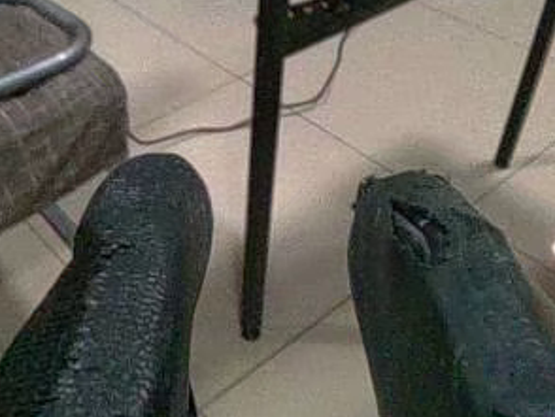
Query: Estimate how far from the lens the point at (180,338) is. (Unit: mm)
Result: About 69 millimetres
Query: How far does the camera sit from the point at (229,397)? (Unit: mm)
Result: About 979 millimetres
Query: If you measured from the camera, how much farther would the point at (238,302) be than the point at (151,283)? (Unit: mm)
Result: About 1010 millimetres
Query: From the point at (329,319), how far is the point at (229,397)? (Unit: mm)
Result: About 176 millimetres
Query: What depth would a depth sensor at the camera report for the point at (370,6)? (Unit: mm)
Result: About 788 millimetres
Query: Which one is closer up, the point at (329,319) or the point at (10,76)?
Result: The point at (10,76)
